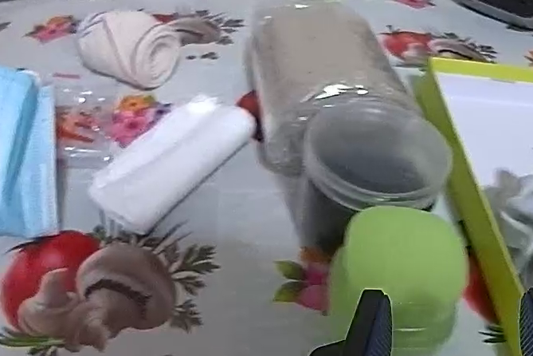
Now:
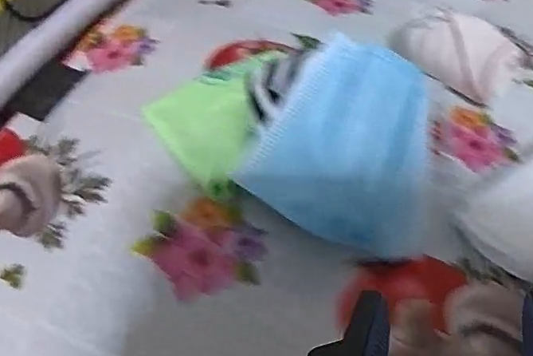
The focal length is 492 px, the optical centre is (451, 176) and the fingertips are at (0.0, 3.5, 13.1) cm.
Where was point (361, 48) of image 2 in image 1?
out of view
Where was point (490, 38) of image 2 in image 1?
[140, 26]
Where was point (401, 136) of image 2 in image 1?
[20, 134]
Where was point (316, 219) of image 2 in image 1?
out of view
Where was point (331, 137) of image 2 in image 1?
out of view
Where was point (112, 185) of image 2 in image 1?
out of view
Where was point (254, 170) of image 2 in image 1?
out of view
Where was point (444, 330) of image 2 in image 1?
[74, 290]
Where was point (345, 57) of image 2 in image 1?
out of view
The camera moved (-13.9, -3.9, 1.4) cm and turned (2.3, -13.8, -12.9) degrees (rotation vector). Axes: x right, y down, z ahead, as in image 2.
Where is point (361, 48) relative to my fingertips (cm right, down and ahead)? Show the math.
Match in image 1: out of view, so can't triangulate
Estimated depth ≈ 20.6 cm
Right of the camera ≈ -3.9 cm
Down from the camera ≈ -5.6 cm
From the fingertips = (right, down, depth) − fingertips = (-3.9, -5.6, 20.6) − (0.0, 3.5, 13.1) = (-3.9, -9.1, 7.5) cm
Between the fingers? no
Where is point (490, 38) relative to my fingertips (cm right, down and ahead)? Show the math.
Match in image 1: (140, 26)
Lens distortion: too large to triangulate
Estimated depth ≈ 30.1 cm
Right of the camera ≈ 2.5 cm
Down from the camera ≈ -8.7 cm
From the fingertips = (right, down, depth) − fingertips = (2.5, -8.7, 30.1) − (0.0, 3.5, 13.1) = (2.5, -12.2, 17.0) cm
Between the fingers? no
